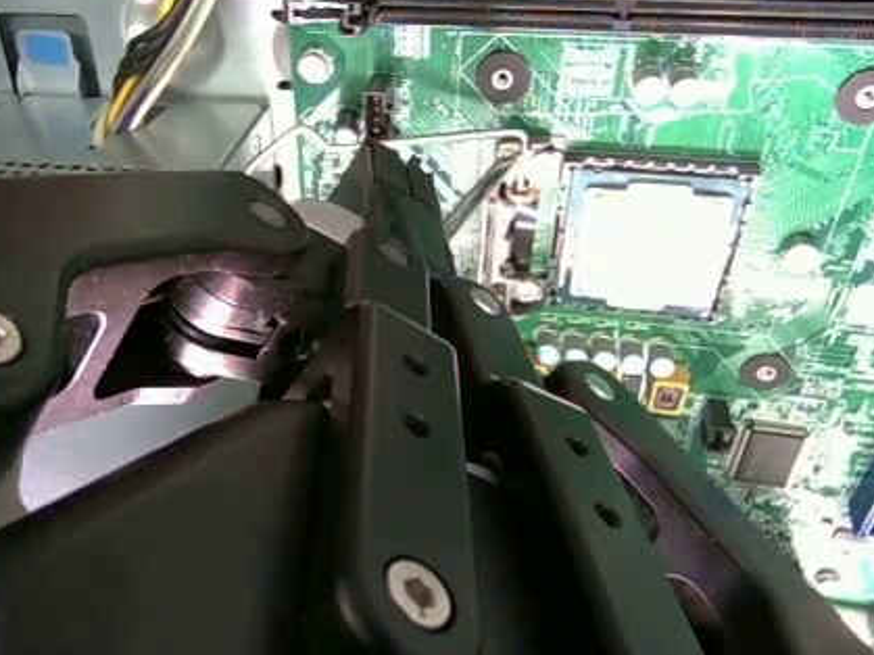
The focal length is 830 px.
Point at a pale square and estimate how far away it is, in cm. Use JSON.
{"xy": [651, 243], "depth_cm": 19.6}
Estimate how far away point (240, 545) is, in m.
0.07
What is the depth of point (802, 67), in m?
0.17
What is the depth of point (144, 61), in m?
0.19
